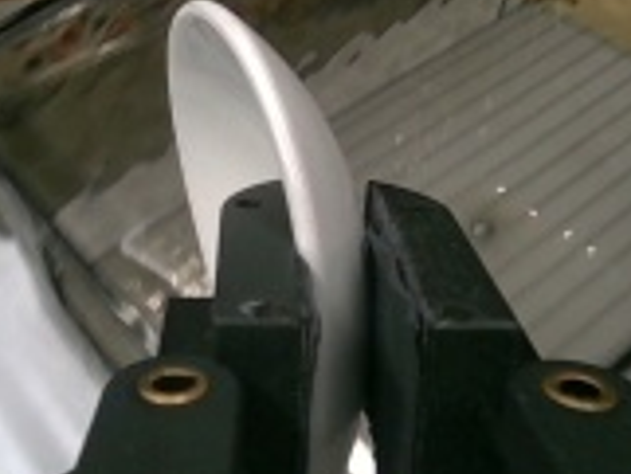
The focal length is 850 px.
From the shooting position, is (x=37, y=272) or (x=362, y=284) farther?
(x=37, y=272)

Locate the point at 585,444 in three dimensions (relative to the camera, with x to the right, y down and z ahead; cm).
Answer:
(1.9, 1.5, 6.4)

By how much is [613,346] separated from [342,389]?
7.33 inches

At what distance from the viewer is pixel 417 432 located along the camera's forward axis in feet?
0.250

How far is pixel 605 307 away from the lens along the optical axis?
26.7 cm

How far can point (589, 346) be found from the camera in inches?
10.18

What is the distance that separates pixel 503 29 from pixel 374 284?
28.8cm

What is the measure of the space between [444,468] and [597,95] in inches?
11.00

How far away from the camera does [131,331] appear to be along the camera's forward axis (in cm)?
17.4

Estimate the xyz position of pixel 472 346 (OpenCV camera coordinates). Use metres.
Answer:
(0.013, 0.009, 0.075)

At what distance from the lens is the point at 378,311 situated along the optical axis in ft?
0.298

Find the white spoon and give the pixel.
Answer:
(256,135)

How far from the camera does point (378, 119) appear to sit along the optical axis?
0.323 meters

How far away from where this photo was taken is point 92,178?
0.949 feet

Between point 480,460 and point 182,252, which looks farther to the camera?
point 182,252

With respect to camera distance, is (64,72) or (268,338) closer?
(268,338)

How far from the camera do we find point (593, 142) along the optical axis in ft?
1.029
